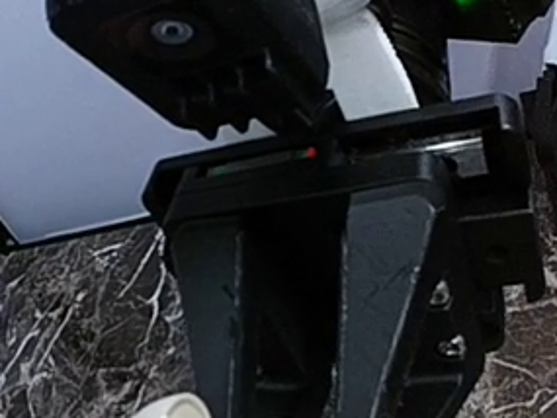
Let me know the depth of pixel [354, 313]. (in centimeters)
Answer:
~13.2 centimeters.
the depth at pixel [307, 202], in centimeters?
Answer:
~15.1 centimeters.
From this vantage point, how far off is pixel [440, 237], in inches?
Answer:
~5.4 inches.
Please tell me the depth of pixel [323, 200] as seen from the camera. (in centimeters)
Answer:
~14.9 centimeters.
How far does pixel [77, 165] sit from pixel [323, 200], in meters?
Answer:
~0.736 meters.
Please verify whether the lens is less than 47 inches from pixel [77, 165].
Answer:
Yes.
